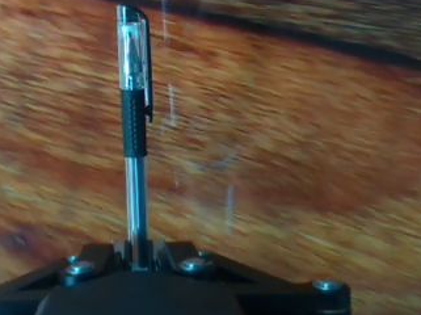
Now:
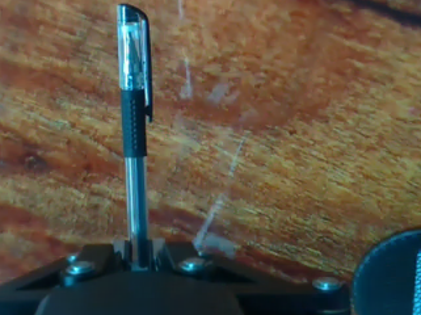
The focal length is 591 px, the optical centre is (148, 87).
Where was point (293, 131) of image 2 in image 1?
[381, 210]
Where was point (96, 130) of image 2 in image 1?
[171, 226]
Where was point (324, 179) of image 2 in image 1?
[416, 255]
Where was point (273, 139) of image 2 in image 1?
[361, 220]
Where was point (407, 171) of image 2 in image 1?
out of view
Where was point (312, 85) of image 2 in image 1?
[398, 161]
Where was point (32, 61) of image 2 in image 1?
[101, 161]
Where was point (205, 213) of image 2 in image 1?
hidden
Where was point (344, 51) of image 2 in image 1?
out of view
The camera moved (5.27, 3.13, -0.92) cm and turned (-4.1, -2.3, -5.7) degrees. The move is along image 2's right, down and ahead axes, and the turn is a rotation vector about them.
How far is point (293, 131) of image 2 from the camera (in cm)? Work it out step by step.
In image 1: (381, 210)
Lens distortion: small
Corrected for the turn = (381, 210) rotated by (4.1, 2.3, 5.7) degrees = (394, 192)
Parallax in x = 394 - 293 = 101 px
Pixels from centre = 394 - 148 = 246 px
Depth = (focal length * move right - pixels from centre * move ahead) / parallax = (591 * 5.27 - 246 * (-0.92)) / 101 = (3114.57 - (-226.32)) / 101 = 3340.89 / 101 = 33.1 cm
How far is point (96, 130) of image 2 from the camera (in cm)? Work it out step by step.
In image 1: (171, 226)
Lens distortion: small
Corrected for the turn = (171, 226) rotated by (4.1, 2.3, 5.7) degrees = (183, 185)
Parallax in x = 183 - 96 = 87 px
Pixels from centre = 183 - 148 = 35 px
Depth = (focal length * move right - pixels from centre * move ahead) / parallax = (591 * 5.27 - 35 * (-0.92)) / 87 = (3114.57 - (-32.2)) / 87 = 3146.77 / 87 = 36.2 cm
